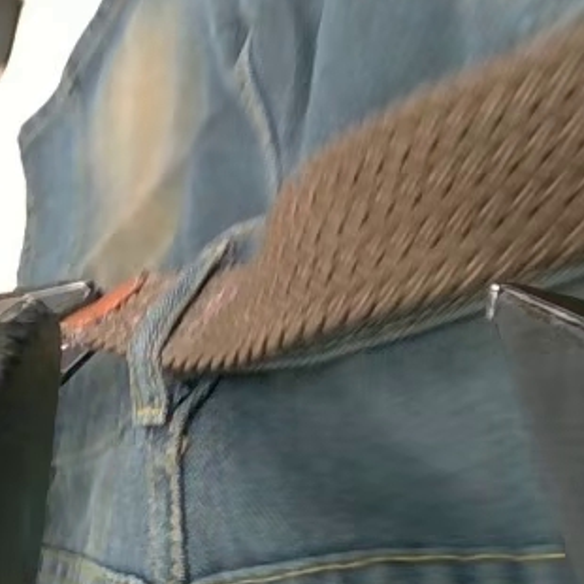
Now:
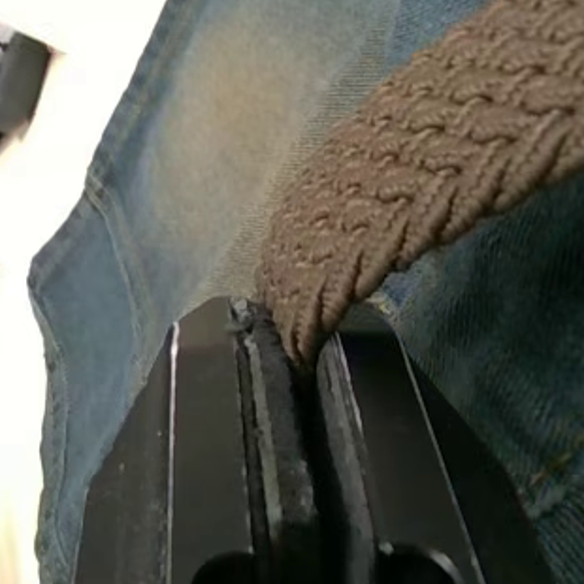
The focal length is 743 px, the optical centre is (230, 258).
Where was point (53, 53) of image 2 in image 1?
[23, 2]
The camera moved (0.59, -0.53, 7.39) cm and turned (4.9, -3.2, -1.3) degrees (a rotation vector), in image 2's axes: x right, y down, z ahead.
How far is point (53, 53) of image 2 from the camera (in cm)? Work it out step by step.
Match in image 1: (23, 2)
Lens distortion: small
With the camera's turn undone = (23, 2) rotated by (-4.9, 3.2, 1.3) degrees = (77, 70)
Shift in x = 77 − 53 = 24 px
Pixels from centre = 77 − 230 = -153 px
Depth = (focal length × move right − pixels from centre × move ahead) / shift = (743 × 0.59 − (-153) × 7.39) / 24 = (438.37 − (-1130.67)) / 24 = 1569.04 / 24 = 65.4 cm
